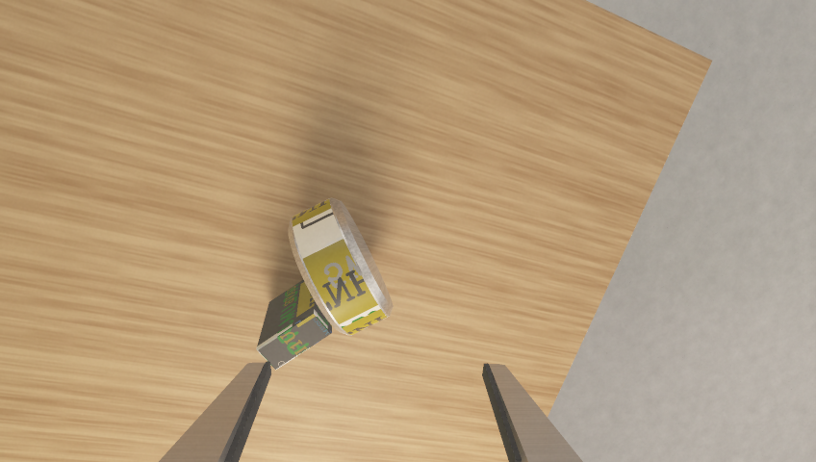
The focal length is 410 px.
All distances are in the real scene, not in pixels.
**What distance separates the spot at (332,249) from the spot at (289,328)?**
Approximately 0.062 m.

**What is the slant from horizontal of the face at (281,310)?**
Approximately 90 degrees.

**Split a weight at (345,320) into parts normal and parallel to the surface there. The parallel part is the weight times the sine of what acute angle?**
Approximately 22 degrees.

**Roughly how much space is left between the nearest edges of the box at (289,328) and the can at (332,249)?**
Approximately 0.006 m.

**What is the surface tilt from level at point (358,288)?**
Approximately 1 degree.

